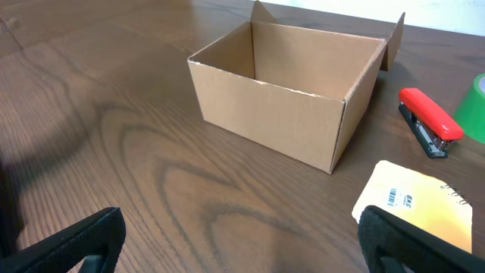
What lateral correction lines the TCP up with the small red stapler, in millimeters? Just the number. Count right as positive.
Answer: 207
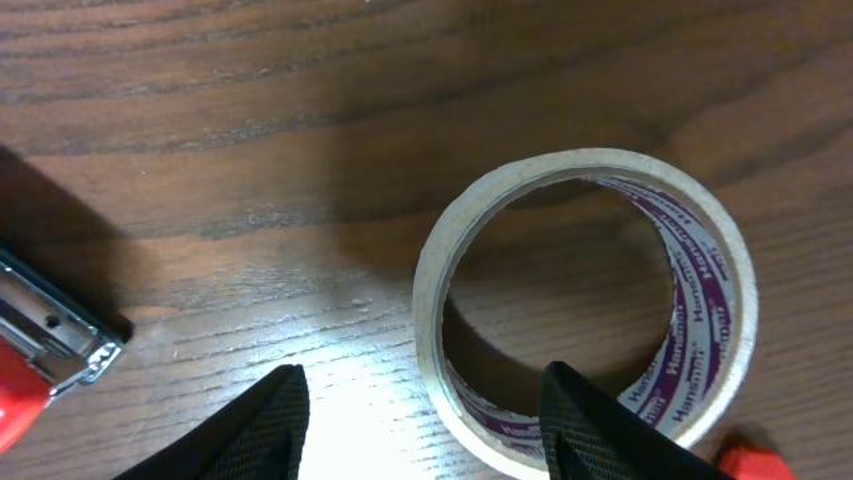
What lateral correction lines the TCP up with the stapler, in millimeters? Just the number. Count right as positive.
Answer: -102
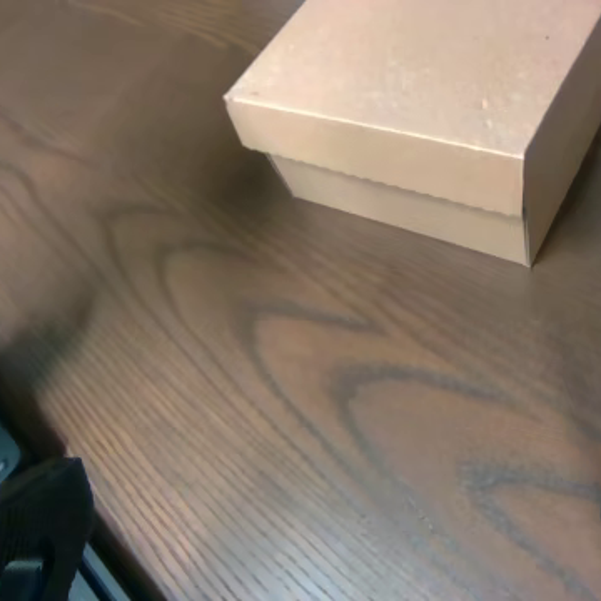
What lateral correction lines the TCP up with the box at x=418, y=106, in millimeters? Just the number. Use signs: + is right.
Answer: 37
